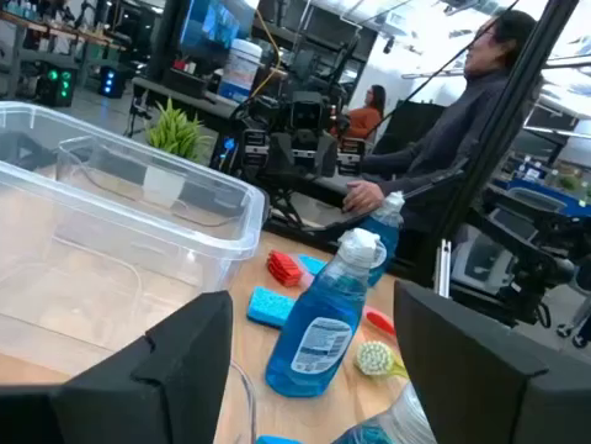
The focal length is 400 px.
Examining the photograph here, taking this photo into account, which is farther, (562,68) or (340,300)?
(562,68)

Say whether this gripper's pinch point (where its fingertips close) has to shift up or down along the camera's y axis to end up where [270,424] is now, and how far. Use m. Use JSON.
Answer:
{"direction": "down", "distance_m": 0.146}

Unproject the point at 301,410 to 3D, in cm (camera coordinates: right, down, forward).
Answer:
(0.4, 16.7, 35.2)

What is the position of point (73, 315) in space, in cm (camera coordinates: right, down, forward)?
(-15.6, 6.5, 26.8)

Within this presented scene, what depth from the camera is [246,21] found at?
1549 millimetres

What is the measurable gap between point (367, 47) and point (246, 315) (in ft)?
16.594

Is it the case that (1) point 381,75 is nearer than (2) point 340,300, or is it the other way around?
(2) point 340,300

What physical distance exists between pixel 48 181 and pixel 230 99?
1266 millimetres

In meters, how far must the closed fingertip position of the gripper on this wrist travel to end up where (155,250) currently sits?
0.160

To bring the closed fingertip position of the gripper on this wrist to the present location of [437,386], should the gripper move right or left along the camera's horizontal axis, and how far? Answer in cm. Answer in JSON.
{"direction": "right", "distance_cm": 2.6}

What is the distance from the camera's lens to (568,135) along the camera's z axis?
15.724ft

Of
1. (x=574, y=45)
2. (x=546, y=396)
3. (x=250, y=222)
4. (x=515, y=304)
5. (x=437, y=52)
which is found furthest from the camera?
(x=437, y=52)

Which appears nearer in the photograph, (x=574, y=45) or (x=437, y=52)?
(x=574, y=45)

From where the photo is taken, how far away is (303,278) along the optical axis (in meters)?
0.597

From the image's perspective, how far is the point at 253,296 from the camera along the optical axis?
1.577 ft

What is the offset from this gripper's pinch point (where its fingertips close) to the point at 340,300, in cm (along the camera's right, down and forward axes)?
(3.4, 4.6, 23.2)

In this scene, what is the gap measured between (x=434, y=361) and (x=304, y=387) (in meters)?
0.303

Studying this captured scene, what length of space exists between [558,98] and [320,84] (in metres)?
5.257

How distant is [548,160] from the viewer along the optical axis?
4946 millimetres

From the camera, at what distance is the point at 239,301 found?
0.484 meters

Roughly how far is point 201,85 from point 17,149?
2.922ft

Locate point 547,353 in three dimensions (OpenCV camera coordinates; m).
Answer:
(0.041, 0.022, 0.068)

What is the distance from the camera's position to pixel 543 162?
496.2 centimetres

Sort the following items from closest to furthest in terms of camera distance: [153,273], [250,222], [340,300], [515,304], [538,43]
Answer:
[153,273], [250,222], [340,300], [538,43], [515,304]

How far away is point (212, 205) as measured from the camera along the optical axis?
0.418m

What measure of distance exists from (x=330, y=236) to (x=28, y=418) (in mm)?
768

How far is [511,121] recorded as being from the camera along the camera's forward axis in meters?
0.753
